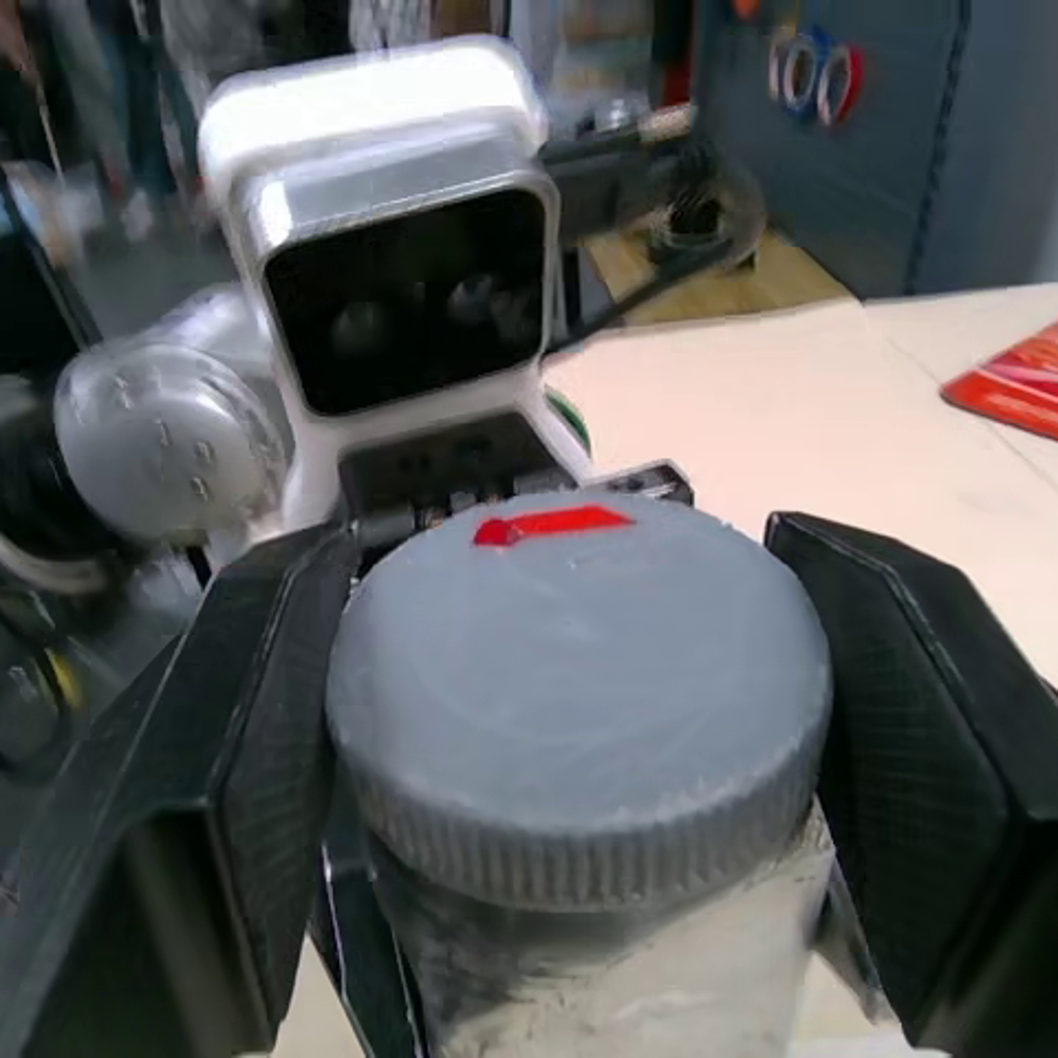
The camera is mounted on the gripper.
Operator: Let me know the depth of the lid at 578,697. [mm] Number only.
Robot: 75
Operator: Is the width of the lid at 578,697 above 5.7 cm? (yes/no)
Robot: no
